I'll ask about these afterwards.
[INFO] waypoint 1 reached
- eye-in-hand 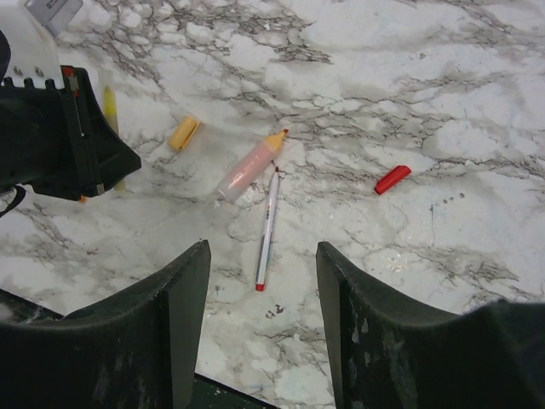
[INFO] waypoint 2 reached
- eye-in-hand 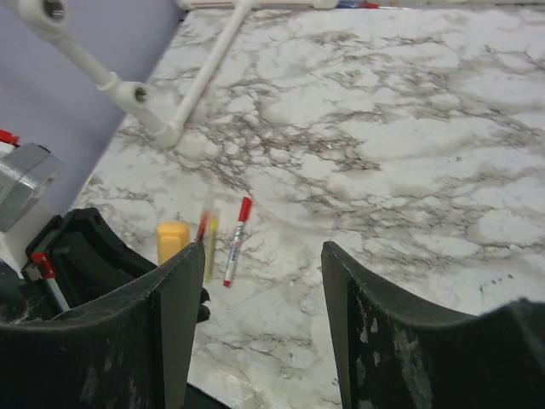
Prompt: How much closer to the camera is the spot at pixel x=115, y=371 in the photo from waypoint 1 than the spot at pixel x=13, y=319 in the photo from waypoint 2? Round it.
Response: 0.15 meters

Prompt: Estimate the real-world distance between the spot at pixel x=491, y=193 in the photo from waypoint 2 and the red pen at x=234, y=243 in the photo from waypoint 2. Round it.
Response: ~0.36 meters

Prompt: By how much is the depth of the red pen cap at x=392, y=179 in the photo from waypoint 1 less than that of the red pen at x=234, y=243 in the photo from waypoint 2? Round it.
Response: 0.16 meters

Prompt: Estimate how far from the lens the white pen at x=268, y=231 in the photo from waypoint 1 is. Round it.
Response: ~0.36 meters

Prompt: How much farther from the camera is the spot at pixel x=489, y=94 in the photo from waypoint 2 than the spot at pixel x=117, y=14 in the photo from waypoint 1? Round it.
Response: 0.07 meters

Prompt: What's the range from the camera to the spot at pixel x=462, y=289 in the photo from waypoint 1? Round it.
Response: ~0.34 meters

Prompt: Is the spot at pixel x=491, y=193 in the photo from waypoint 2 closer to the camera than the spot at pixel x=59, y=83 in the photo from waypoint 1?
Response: Nope

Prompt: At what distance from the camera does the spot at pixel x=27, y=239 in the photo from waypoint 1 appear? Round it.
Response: ~0.39 meters

